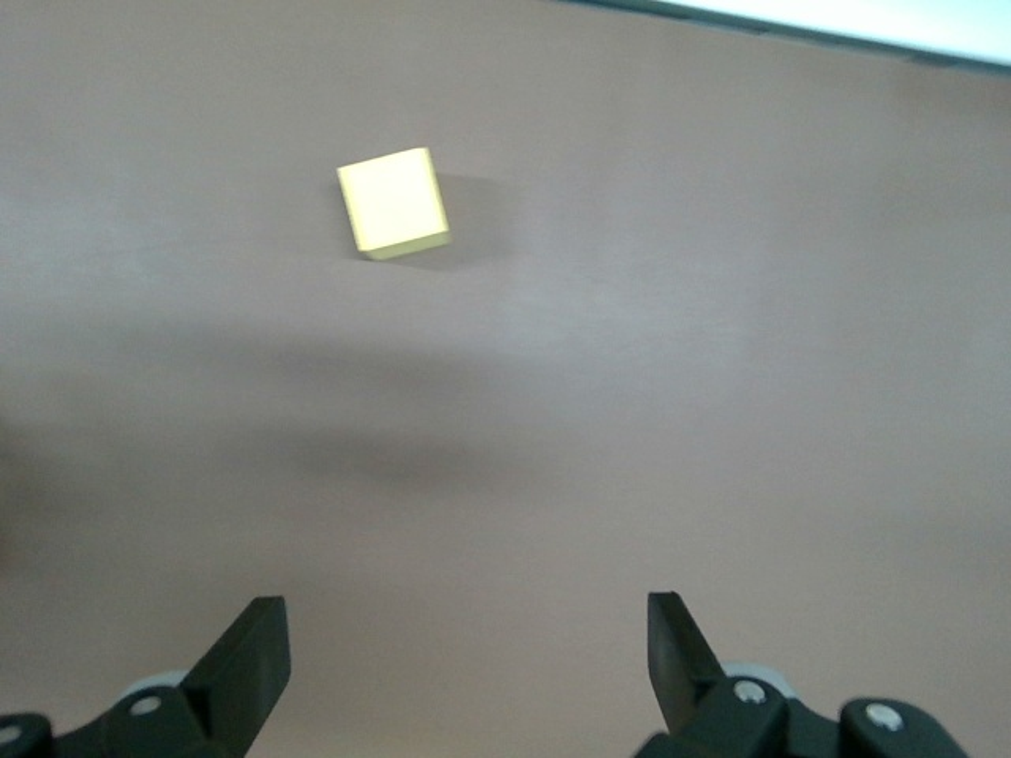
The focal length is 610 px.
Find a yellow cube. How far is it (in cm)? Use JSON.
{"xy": [390, 190], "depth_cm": 42.8}
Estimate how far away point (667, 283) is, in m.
0.50
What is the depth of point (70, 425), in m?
0.50
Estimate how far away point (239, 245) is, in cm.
48.8
